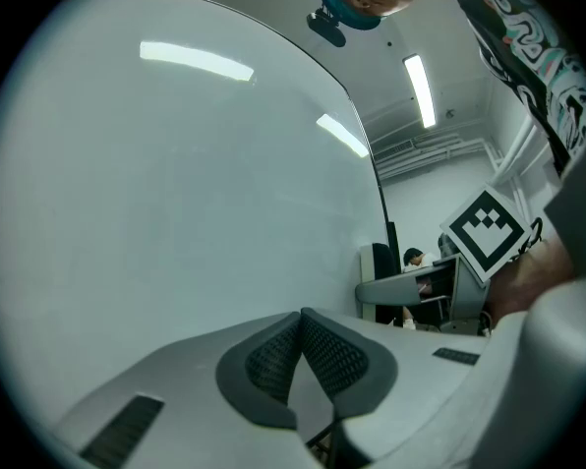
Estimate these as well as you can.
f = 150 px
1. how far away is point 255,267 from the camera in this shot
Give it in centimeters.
10.4
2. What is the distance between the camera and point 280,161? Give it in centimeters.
13.8
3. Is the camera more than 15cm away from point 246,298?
Nope
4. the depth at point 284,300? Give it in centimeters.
11.4
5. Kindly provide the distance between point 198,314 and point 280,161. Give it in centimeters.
14.2
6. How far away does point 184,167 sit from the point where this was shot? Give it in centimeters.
8.3
